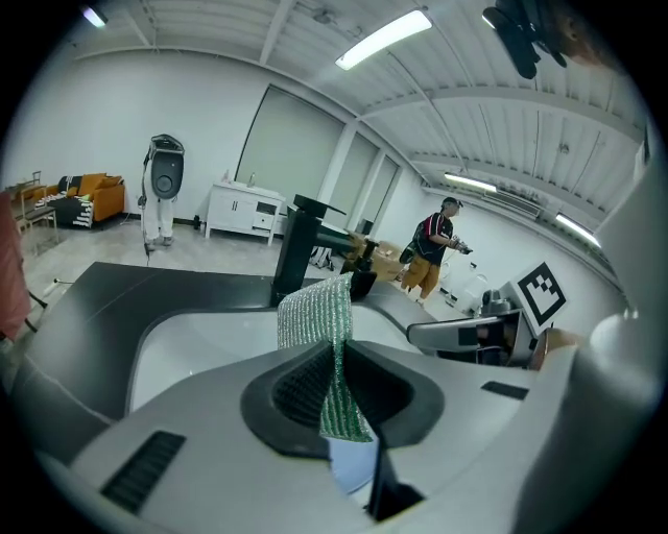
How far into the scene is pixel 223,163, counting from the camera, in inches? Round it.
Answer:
71 in.
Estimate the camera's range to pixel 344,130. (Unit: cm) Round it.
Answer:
242 cm.
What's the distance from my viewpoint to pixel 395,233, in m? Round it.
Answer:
4.19 m.
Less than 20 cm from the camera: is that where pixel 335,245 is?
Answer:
No.
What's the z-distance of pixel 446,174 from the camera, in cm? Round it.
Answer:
265 cm.
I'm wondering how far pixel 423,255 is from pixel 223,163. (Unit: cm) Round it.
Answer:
313 cm.
